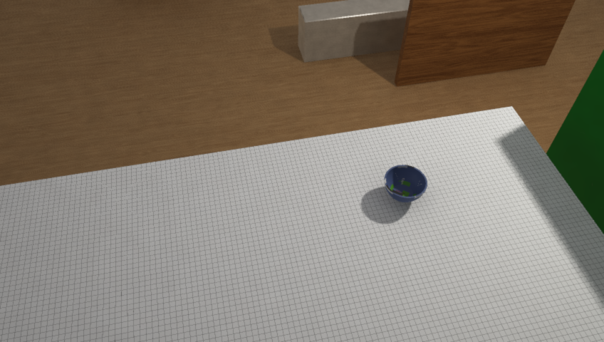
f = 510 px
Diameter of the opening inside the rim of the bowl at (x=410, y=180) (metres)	0.074
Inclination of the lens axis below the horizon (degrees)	50
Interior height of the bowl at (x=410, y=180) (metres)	0.036
